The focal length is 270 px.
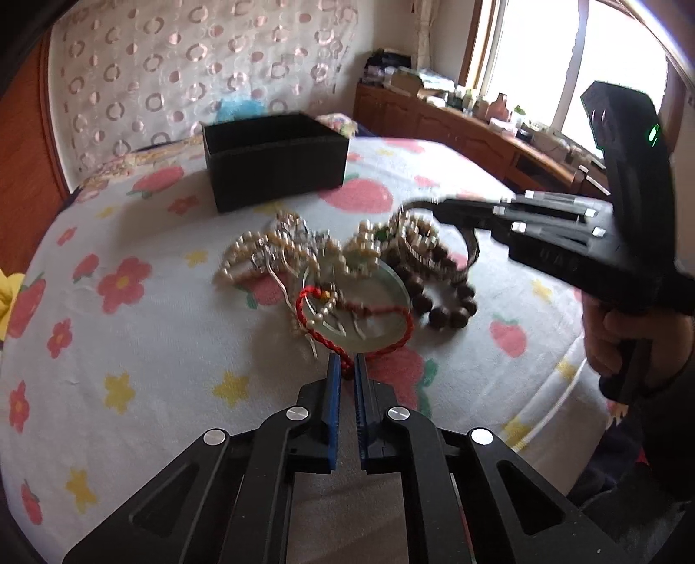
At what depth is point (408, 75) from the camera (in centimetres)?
129.3

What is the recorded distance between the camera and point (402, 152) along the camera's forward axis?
367mm

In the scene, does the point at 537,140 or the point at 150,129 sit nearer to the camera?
the point at 537,140

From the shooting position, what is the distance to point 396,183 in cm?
28.6

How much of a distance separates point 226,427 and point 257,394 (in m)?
0.02

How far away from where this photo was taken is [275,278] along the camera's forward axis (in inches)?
6.49

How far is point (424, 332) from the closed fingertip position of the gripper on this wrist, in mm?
58

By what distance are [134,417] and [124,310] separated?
7.9 cm

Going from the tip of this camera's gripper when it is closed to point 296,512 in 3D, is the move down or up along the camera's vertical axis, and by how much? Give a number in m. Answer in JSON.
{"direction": "down", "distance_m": 0.062}

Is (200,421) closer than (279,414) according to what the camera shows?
No

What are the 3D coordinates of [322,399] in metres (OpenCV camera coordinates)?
(-0.009, 0.036, 0.086)

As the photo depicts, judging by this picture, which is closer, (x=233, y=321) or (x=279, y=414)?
(x=279, y=414)

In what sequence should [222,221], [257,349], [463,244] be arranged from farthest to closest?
[463,244] → [222,221] → [257,349]

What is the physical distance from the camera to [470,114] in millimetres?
1306

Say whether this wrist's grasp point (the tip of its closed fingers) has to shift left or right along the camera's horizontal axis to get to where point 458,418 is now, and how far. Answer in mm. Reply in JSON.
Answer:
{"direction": "right", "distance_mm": 61}

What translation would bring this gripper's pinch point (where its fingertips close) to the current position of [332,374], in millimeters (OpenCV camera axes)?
(-5, -4, -31)

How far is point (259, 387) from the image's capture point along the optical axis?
0.412 ft

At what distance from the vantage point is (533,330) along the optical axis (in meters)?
0.17

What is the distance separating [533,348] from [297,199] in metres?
0.24

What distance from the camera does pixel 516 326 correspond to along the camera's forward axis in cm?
17.4

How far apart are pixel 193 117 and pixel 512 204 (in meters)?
2.14

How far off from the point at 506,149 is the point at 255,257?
4.503 feet

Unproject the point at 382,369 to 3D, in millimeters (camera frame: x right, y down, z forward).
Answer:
(19, 41, 141)

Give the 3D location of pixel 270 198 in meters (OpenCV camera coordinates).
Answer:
(-0.070, -0.089, 0.226)

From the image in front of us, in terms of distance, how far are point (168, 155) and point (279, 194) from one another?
118.5 cm

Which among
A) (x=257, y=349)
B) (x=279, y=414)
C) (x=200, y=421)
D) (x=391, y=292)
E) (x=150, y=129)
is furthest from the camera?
(x=150, y=129)

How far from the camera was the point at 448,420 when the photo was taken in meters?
0.12
